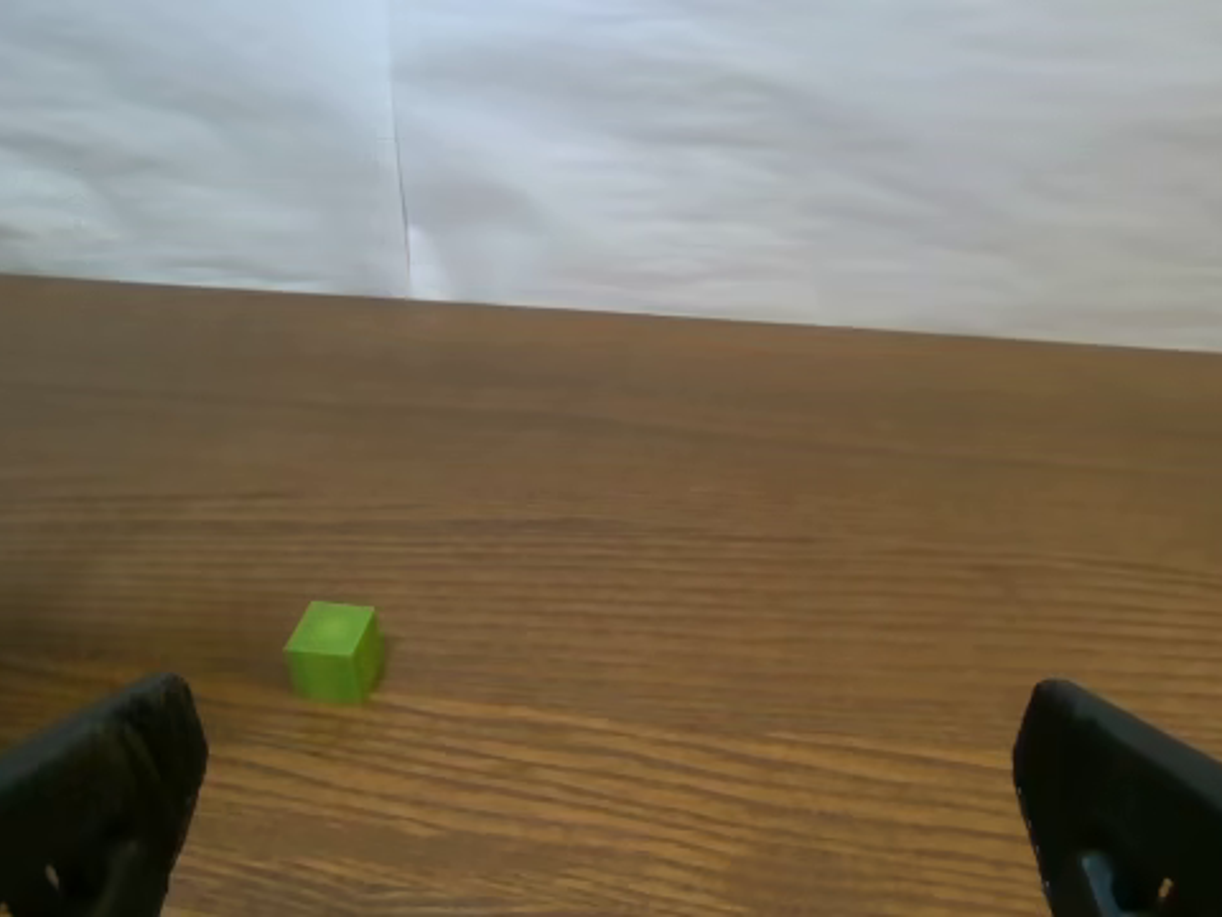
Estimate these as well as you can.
**Question:** How wide is the green cube @ (334, 648), for grasping purposes? Round it. Spell it out.
**Answer:** Three centimetres.

**Question:** How much distance separates the camera from the green cube @ (334, 648)? Round it. Spell it out.
**Answer:** Thirty-one centimetres.

